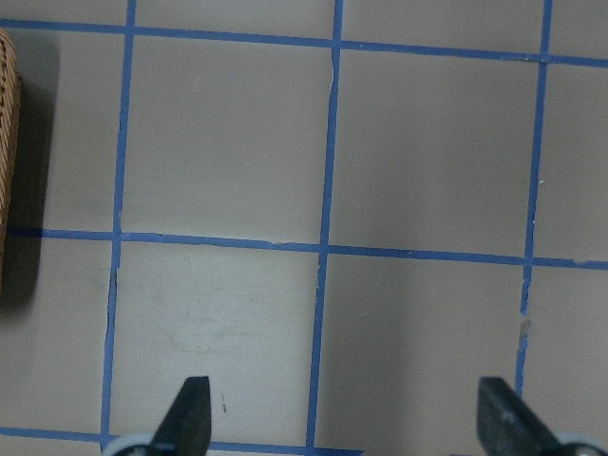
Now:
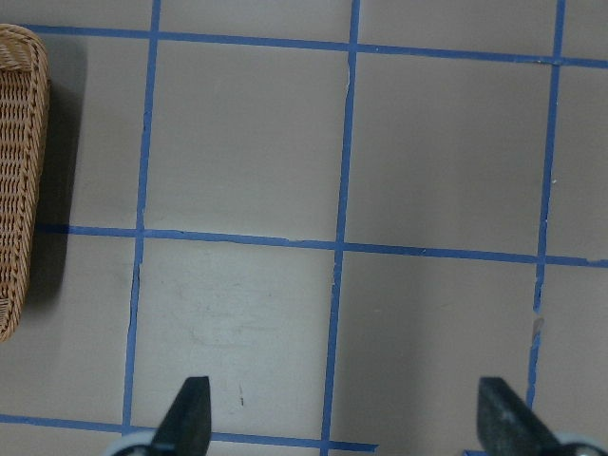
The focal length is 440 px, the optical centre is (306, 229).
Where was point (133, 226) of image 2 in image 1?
[109, 229]
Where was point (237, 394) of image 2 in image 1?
[219, 401]
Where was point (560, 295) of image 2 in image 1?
[547, 297]
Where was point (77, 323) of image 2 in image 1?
[52, 330]
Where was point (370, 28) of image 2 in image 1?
[354, 24]
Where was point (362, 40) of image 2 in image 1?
[346, 36]
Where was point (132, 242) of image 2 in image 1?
[109, 246]
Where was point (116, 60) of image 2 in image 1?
[90, 56]
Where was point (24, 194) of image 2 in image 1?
out of view
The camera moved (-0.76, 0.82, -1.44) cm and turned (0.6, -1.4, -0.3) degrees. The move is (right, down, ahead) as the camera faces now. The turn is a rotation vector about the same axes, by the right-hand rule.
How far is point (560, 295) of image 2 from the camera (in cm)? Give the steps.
Same point in image 1: (547, 297)
Lens distortion: small
Corrected for the turn = (547, 297) rotated by (-0.6, 1.4, 0.3) degrees = (561, 304)
Disparity in y = 304 − 295 = 9 px, too small to triangulate
Estimated depth ≈ 52.6 cm
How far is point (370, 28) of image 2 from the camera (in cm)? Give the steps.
Same point in image 1: (354, 24)
Lens distortion: small
Corrected for the turn = (354, 24) rotated by (-0.6, 1.4, 0.3) degrees = (366, 29)
Disparity in x = 366 − 370 = -4 px, too small to triangulate
Estimated depth ≈ 52.8 cm
